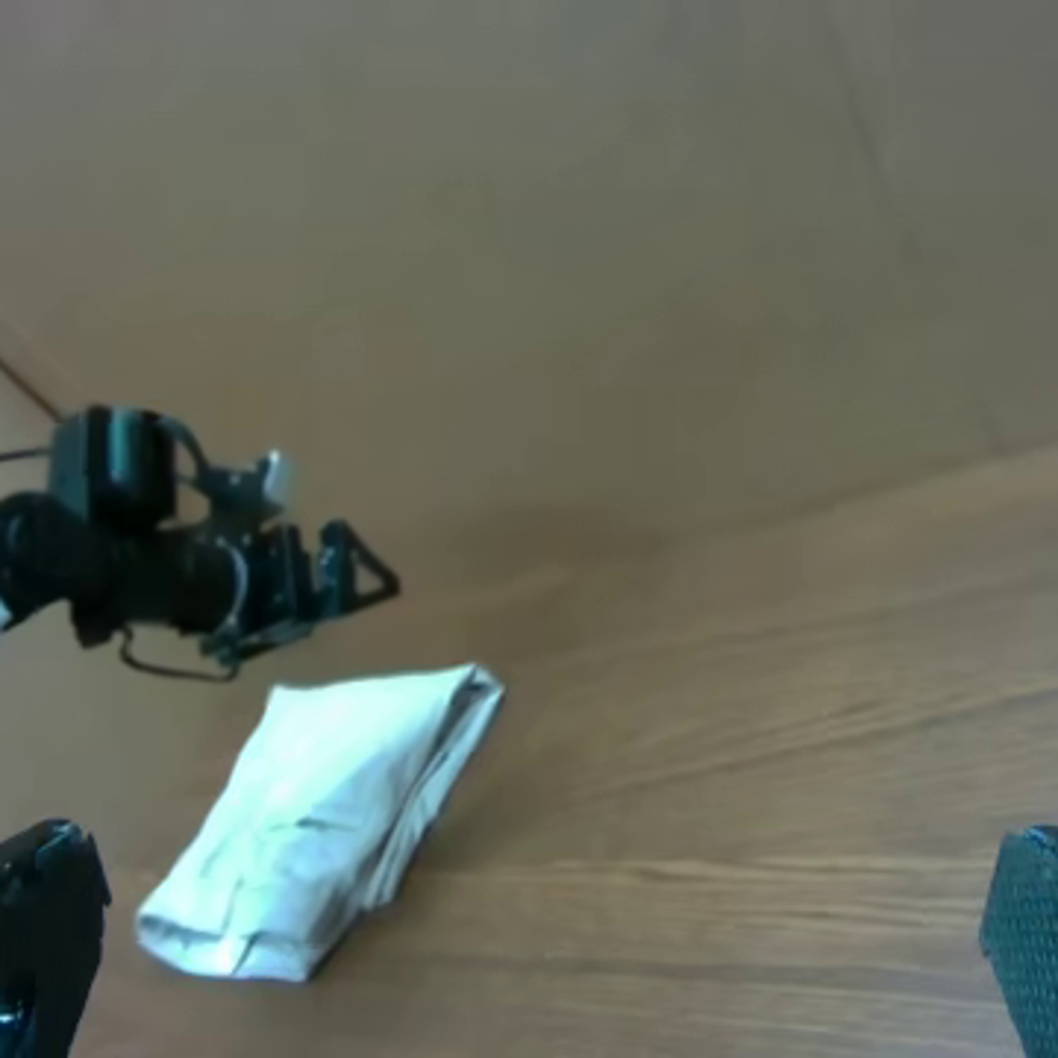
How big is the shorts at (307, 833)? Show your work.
True size: about 30.2 cm
Edges: (221, 977), (403, 675)
Apparent size = sqrt((403 - 221)^2 + (977 - 675)^2) = 353 px
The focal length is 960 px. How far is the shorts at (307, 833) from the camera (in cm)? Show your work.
Depth = focal length * true size / apparent size = 960 * 30.2 / 353 = 82.1 cm
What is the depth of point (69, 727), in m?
1.08
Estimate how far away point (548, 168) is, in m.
0.74
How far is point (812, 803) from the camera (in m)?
0.63
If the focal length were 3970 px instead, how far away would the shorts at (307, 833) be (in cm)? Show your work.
Depth = focal length * true size / apparent size = 3970 * 30.2 / 353 = 339.6 cm
